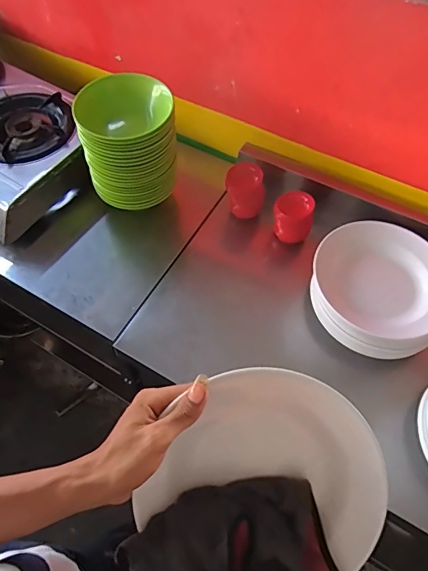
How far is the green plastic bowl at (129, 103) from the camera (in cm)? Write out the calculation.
Opposite edges: (72, 107), (173, 107)
Actual size ≈ 18.6 cm
Apparent size = 173 - 72 = 101 px
Focal length ≈ 430 px
Distance = focal length * actual size / apparent size = 430 * 18.6 / 101 = 79.2 cm
